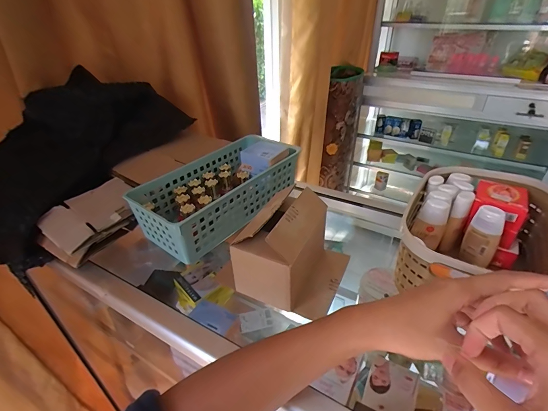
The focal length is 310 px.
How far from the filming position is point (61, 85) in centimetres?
61.7

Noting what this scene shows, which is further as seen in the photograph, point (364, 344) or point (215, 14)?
point (215, 14)

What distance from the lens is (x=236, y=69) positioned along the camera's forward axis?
753mm

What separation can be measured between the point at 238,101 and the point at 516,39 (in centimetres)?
149.7

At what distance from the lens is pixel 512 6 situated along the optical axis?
1.280 m

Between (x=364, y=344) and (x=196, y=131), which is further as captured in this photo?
(x=196, y=131)

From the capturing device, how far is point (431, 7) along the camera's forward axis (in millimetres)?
1675

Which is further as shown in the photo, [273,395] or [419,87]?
[419,87]

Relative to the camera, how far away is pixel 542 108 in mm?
1236

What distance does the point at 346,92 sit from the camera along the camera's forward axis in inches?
53.23

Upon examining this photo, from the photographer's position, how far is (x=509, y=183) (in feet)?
1.387

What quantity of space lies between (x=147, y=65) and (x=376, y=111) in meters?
1.483

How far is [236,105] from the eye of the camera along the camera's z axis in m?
0.794

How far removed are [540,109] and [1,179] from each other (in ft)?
5.731

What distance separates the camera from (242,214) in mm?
504

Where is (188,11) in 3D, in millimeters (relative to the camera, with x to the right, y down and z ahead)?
(-181, -414, 654)

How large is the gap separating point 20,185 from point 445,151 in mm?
1699

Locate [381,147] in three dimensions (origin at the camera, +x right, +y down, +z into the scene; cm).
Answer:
(62.8, -34.0, 179.9)

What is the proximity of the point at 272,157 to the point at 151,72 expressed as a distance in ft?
1.468

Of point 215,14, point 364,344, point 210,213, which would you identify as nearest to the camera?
point 364,344

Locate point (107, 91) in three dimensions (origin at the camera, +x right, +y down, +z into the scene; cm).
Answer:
(-31.8, -21.8, 58.7)

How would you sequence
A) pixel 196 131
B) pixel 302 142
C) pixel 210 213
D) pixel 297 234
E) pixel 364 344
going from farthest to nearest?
pixel 302 142 → pixel 196 131 → pixel 210 213 → pixel 297 234 → pixel 364 344

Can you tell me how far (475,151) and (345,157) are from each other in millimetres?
636
